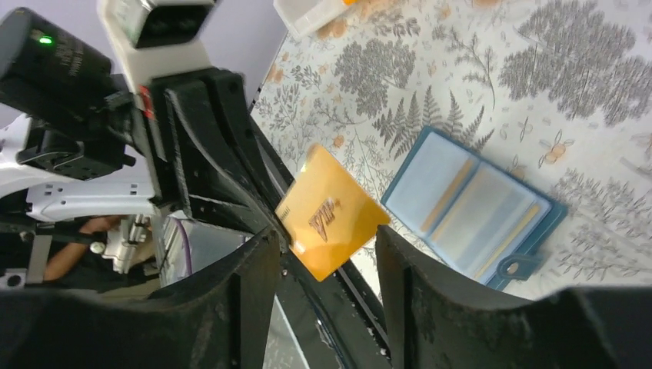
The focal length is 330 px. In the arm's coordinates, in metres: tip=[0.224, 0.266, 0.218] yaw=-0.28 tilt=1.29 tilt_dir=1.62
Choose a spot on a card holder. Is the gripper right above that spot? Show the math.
Card holder: pixel (483, 218)
Where the gripper would land: (506, 251)
Error right in the image ≈ -0.015 m
Error up in the image ≈ 0.030 m
Image right, in the arm's axes = (cos(yaw), sin(yaw)) = (cos(-0.28), sin(-0.28)) = (0.961, -0.276)
Image up, in the arm's axes = (-sin(yaw), cos(yaw)) = (0.276, 0.961)
Move = error right * image right + error up * image up = -0.015 * (0.961, -0.276) + 0.030 * (0.276, 0.961) = (-0.006, 0.033) m
Goal = tip + move = (0.224, 0.266) + (-0.006, 0.033) = (0.218, 0.299) m
Length of the move = sqrt((-0.006)^2 + 0.033^2) = 0.034 m
Lined up (within 0.02 m)? 0.034 >= 0.02, so no
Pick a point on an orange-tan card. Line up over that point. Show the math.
Orange-tan card: pixel (329, 213)
Where the gripper would land: (506, 251)
Error right in the image ≈ -0.024 m
Error up in the image ≈ 0.014 m
Image right, in the arm's axes = (cos(yaw), sin(yaw)) = (cos(-0.28), sin(-0.28)) = (0.961, -0.276)
Image up, in the arm's axes = (-sin(yaw), cos(yaw)) = (0.276, 0.961)
Move = error right * image right + error up * image up = -0.024 * (0.961, -0.276) + 0.014 * (0.276, 0.961) = (-0.019, 0.020) m
Goal = tip + move = (0.224, 0.266) + (-0.019, 0.020) = (0.205, 0.286) m
Length of the move = sqrt((-0.019)^2 + 0.020^2) = 0.028 m
Lined up already (within 0.02 m)? 0.028 >= 0.02, so no
